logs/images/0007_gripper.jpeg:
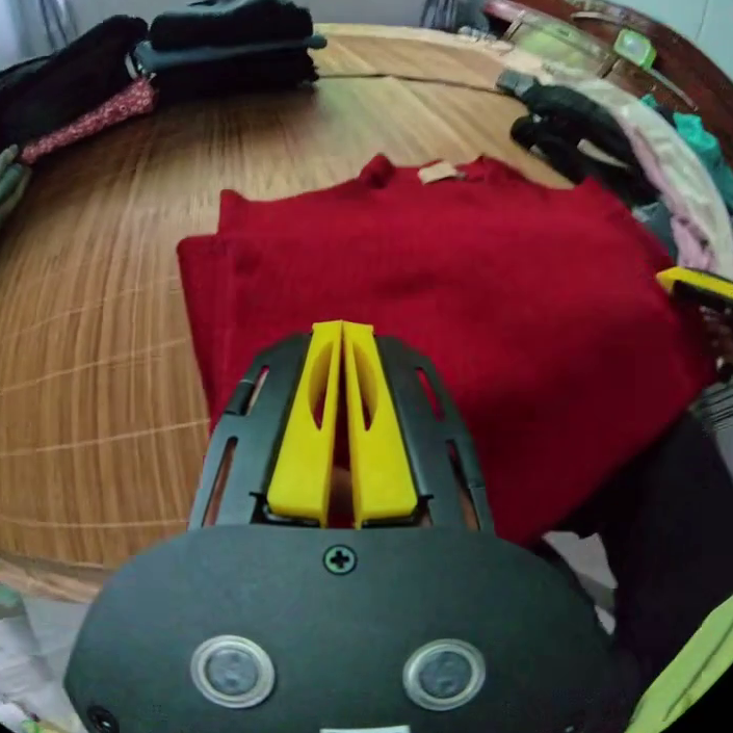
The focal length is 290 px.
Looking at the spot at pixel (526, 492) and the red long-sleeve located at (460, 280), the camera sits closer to the spot at pixel (526, 492).
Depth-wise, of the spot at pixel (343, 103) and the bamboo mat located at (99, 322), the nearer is the bamboo mat located at (99, 322).
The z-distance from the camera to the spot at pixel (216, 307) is 222 millimeters.
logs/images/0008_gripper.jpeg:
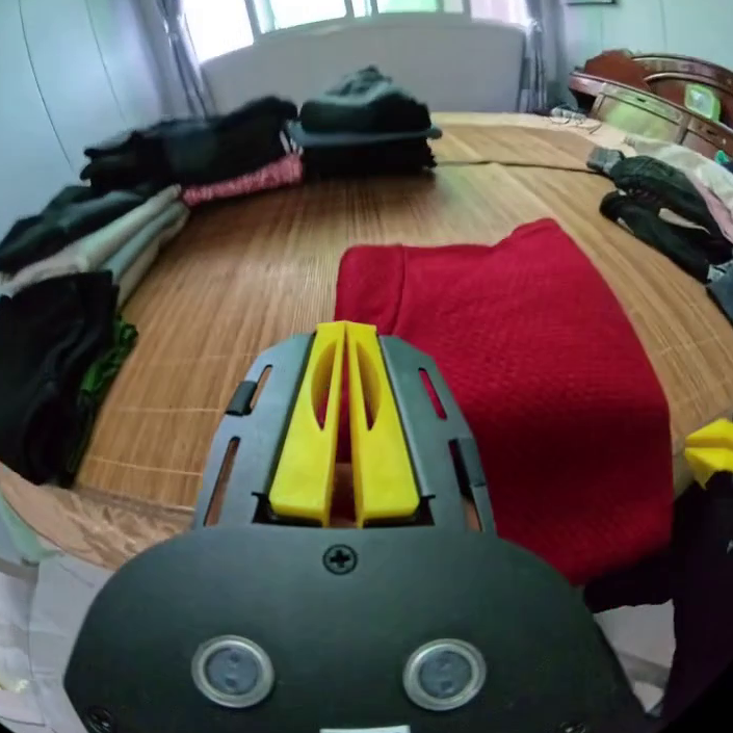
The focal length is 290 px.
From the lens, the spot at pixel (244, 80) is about 1599 millimeters away.
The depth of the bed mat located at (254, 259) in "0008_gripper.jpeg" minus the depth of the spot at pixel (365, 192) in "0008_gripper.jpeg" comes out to -137 millimeters.
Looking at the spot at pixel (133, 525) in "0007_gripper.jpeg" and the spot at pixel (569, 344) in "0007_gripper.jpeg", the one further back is the spot at pixel (569, 344) in "0007_gripper.jpeg".
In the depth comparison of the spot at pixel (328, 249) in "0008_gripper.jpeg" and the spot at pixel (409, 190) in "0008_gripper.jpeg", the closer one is the spot at pixel (328, 249) in "0008_gripper.jpeg".
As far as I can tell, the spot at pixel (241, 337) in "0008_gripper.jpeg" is 404 millimeters from the camera.
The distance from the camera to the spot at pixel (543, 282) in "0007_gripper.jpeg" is 273 millimeters.
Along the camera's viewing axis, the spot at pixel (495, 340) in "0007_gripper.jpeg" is 238 millimeters out.
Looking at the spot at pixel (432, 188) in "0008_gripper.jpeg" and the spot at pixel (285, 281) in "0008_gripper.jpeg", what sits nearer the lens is the spot at pixel (285, 281) in "0008_gripper.jpeg".
